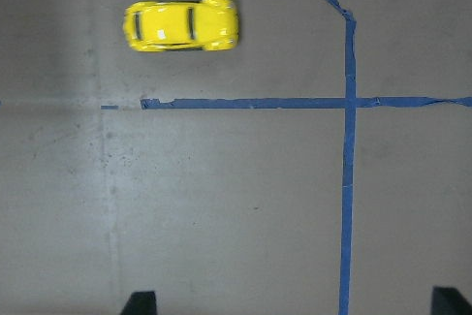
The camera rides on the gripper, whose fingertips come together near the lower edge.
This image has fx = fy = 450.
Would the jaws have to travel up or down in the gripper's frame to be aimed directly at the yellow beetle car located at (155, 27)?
Up.
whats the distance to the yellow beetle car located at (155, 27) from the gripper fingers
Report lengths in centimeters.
32.8 cm.
